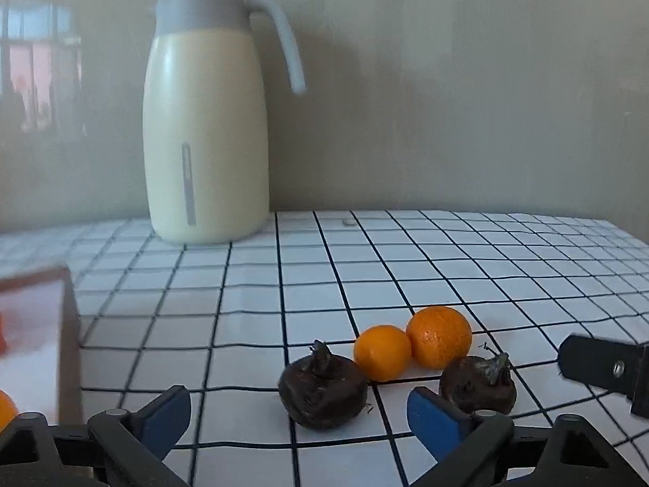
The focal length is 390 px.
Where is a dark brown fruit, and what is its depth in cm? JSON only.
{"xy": [322, 392], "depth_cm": 18.0}
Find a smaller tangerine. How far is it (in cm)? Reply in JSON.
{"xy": [381, 353], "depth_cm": 20.5}
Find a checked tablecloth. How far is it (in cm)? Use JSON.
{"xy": [483, 260], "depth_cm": 36.4}
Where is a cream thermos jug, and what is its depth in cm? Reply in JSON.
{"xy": [205, 117], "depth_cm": 32.8}
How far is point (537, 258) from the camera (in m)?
0.370
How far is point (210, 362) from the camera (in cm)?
23.1
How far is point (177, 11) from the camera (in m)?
0.285
